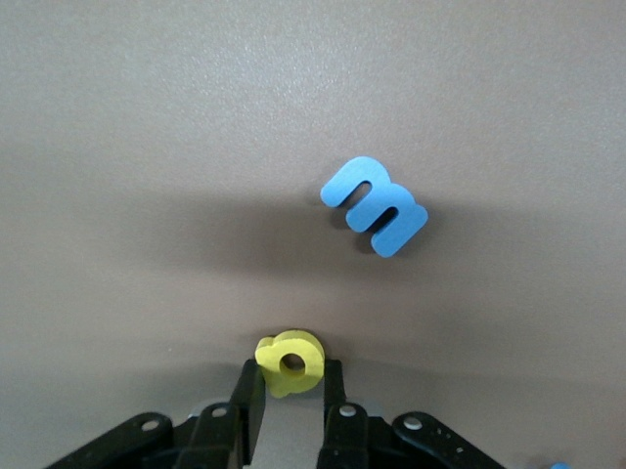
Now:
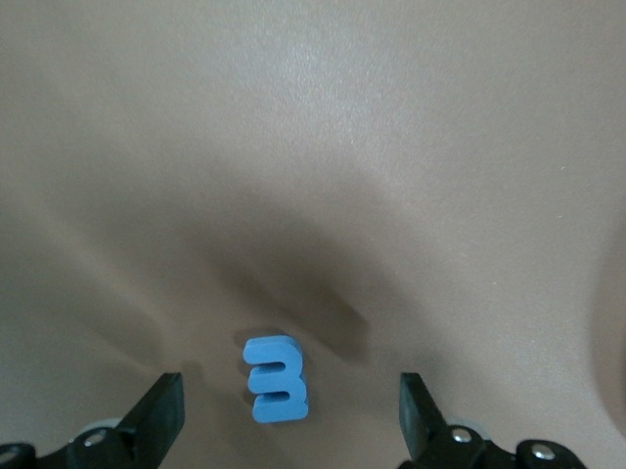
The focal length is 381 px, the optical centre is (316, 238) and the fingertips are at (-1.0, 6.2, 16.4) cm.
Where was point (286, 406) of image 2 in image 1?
[401, 222]
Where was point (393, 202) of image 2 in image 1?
out of view
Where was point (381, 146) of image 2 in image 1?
out of view
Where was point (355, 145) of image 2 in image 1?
out of view
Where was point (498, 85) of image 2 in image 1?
out of view
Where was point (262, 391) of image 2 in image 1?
[369, 224]
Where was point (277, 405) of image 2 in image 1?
[392, 226]
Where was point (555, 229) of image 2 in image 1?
out of view
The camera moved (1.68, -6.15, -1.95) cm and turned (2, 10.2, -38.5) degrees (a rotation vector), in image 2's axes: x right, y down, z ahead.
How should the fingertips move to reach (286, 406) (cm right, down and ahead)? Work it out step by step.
Same point in image 1: (401, 222)
Lens distortion: small
With the camera's turn undone = (401, 222) rotated by (-2, -10.2, 38.5) degrees = (324, 268)
Disparity in y = 268 - 406 = -138 px
Pixels from centre = 268 - 238 = 30 px
Depth = (focal length * move down - pixels from centre * move ahead) / disparity = (381 * (-6.15) - 30 * (-1.95)) / (-138) = (-2343.15 - (-58.5)) / (-138) = -2284.65 / (-138) = 16.6 cm
Right of the camera = (x - centre x) * depth / focal length = (286 - 316) * 16.6 / 381 = -1.3 cm
Down from the camera = (y - centre y) * depth / focal length = (406 - 238) * 16.6 / 381 = 7.3 cm
Offset = (right, down, depth) - fingertips = (-1.3, 7.3, 16.6) - (-1.0, 6.2, 16.4) = (-0.3, 1.1, 0.2) cm
Between the fingers? maybe
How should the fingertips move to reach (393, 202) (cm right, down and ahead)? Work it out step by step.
Same point in image 1: out of view, so can't triangulate
Estimated depth ~ 15.5 cm
Right of the camera = (x - centre x) * depth / focal length = (393 - 316) * 15.5 / 381 = 3.1 cm
Down from the camera = (y - centre y) * depth / focal length = (202 - 238) * 15.5 / 381 = -1.5 cm
Offset = (right, down, depth) - fingertips = (3.1, -1.5, 15.5) - (-1.0, 6.2, 16.4) = (4.1, -7.7, -0.9) cm
Between the fingers? no
